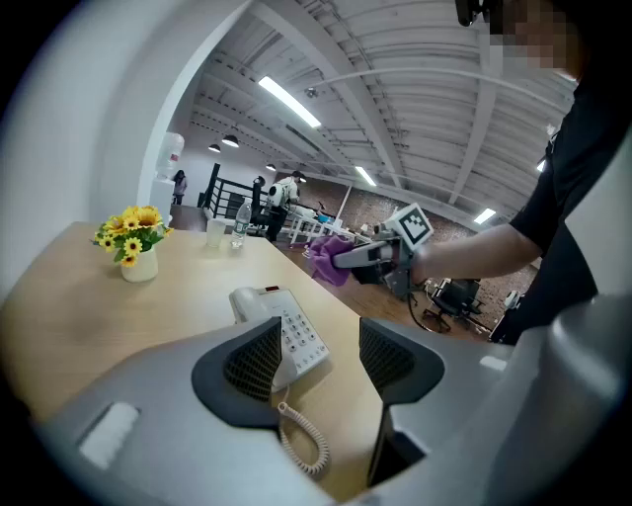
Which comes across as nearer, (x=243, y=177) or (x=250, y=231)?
(x=250, y=231)

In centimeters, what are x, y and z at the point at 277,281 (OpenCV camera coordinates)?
(-14.6, 11.3, 53.4)

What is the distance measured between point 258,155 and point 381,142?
463.7 centimetres

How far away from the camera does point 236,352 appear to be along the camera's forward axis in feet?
0.16

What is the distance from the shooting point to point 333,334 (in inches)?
15.15

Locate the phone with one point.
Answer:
(287, 332)

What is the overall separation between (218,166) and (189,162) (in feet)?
5.84

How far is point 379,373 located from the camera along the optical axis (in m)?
0.07

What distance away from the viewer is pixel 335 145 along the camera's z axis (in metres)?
3.69

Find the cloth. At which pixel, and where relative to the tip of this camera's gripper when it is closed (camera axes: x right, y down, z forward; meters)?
(325, 262), offset (0.005, -0.034, 0.132)

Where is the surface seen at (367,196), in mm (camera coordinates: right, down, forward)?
(1777, -1925, 4939)

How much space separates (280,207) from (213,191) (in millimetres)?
2254

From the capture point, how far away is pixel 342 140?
3.29 meters

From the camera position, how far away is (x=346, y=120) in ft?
7.96

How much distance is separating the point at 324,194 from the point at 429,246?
18.982 ft

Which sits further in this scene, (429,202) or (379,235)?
(429,202)

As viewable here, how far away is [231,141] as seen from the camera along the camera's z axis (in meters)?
3.06

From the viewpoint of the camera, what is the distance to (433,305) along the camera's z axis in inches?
132.65

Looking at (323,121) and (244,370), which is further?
(323,121)
